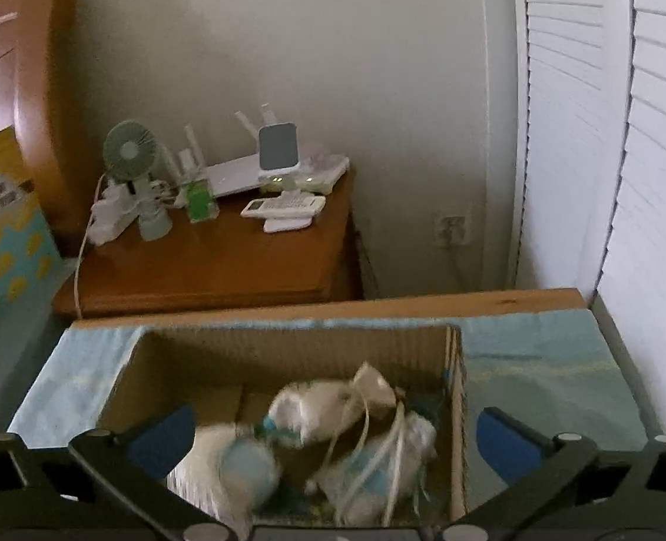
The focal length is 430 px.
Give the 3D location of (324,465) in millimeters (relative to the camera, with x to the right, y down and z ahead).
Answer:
(-6, 118, 248)

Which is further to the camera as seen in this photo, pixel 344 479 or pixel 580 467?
pixel 344 479

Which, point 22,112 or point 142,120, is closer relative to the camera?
point 22,112

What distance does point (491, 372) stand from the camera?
1.020 feet

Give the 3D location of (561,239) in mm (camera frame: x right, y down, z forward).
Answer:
(335, -51, 583)

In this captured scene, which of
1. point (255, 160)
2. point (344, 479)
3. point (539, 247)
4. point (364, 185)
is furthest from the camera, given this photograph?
point (364, 185)

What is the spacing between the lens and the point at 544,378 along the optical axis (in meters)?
0.296

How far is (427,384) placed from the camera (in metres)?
0.292

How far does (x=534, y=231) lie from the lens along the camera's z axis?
738 millimetres

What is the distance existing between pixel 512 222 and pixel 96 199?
33.34 inches

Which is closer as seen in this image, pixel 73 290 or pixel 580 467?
pixel 580 467

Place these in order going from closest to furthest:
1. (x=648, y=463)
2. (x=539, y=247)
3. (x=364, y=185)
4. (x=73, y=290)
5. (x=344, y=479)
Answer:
1. (x=648, y=463)
2. (x=344, y=479)
3. (x=73, y=290)
4. (x=539, y=247)
5. (x=364, y=185)

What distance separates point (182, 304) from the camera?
573 millimetres

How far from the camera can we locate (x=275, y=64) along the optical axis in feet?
2.535

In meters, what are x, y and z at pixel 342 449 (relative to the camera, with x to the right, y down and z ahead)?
(0.006, 0.110, 0.255)

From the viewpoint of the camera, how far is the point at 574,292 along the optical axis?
372 millimetres

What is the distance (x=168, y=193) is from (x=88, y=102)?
0.355 metres

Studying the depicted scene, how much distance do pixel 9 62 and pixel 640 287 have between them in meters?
1.084

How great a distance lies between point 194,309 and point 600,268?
49.5cm

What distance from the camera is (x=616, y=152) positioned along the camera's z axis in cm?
31.3

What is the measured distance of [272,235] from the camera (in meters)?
0.660

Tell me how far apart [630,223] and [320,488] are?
32.1cm

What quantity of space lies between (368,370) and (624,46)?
1.067 feet
